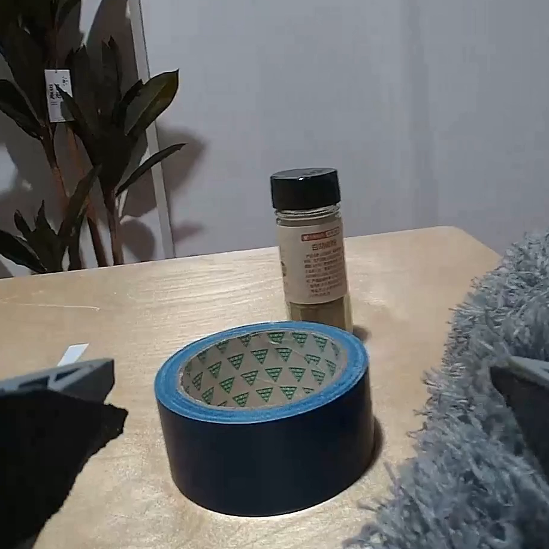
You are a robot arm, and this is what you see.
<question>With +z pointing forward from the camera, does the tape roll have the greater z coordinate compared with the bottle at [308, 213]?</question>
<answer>no</answer>
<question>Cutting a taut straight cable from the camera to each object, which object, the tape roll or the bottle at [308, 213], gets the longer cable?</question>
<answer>the bottle</answer>
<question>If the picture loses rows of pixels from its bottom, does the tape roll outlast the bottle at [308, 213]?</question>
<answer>no</answer>
